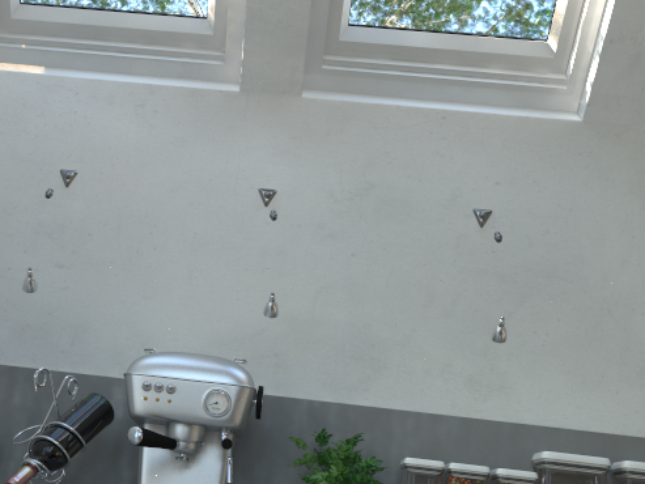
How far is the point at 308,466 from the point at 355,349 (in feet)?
1.29

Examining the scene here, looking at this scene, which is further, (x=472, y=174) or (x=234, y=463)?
(x=472, y=174)

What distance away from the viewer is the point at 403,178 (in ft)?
11.0

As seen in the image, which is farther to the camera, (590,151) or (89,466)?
(590,151)

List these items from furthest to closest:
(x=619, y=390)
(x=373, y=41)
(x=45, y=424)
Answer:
(x=373, y=41), (x=619, y=390), (x=45, y=424)

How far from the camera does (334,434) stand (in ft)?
10.3

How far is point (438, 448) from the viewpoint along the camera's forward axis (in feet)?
10.4

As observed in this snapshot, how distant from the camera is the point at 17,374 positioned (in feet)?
10.2

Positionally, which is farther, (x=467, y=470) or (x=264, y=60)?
(x=264, y=60)

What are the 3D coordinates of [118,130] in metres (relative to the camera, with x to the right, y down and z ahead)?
(-0.59, -0.33, 3.34)

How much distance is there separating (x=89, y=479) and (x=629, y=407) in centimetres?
148

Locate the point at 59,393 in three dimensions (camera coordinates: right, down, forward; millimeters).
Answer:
(-680, 391, 2887)

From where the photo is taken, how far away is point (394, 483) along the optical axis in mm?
3124

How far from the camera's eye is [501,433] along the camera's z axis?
10.4 ft

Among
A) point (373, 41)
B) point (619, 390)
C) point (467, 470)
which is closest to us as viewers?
point (467, 470)

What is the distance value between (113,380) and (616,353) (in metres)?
1.38

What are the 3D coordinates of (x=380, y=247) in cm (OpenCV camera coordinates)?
(16, 2, 330)

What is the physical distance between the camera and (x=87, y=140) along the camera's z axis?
3.32m

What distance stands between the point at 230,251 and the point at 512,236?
788mm

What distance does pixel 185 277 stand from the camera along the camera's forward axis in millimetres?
3239

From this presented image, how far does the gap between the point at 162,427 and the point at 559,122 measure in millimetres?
1450

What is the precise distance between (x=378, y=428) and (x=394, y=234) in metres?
0.55

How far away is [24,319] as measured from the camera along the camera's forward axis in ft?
10.4
